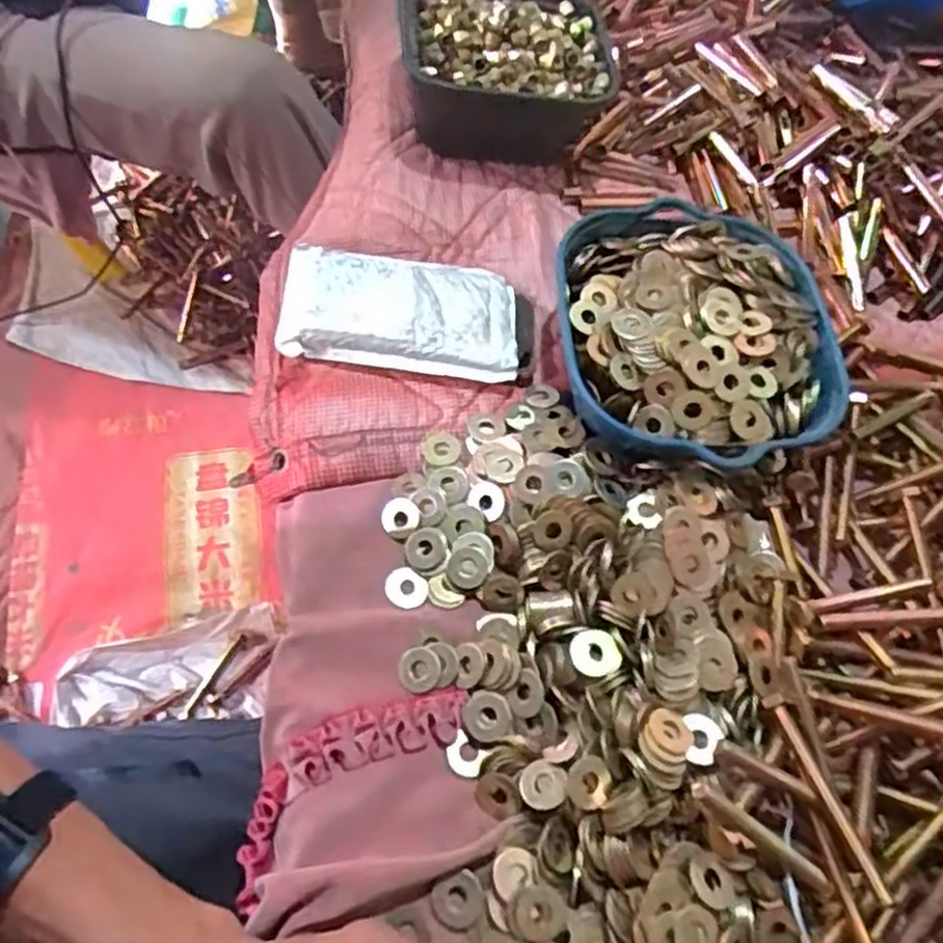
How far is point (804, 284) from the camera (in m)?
0.505
